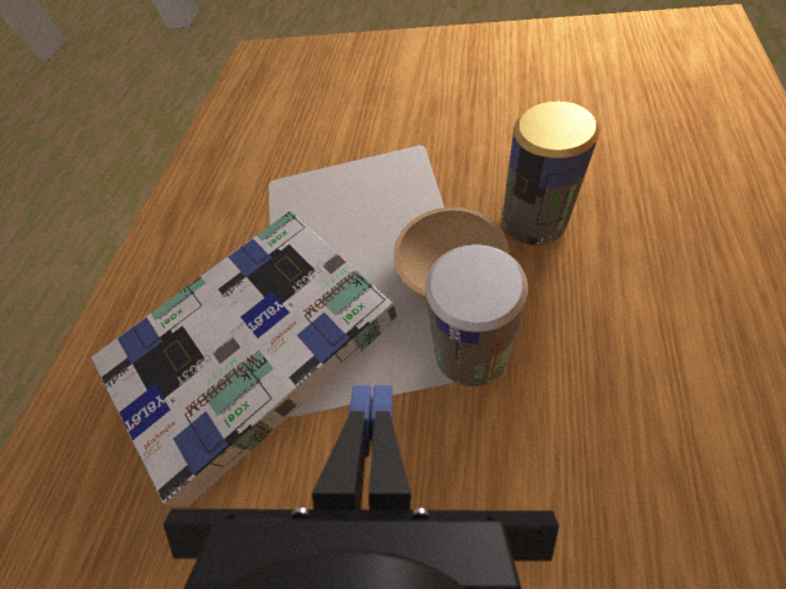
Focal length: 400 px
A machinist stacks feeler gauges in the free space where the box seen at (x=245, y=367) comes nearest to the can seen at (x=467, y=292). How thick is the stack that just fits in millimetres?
44
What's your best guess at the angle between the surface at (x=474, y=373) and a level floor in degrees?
90
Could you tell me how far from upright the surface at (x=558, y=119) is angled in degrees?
90
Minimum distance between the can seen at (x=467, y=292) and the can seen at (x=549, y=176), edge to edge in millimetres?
97
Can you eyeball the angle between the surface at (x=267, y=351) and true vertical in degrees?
90
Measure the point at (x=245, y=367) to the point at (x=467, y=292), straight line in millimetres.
211
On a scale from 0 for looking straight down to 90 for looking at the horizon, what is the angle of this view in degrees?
31
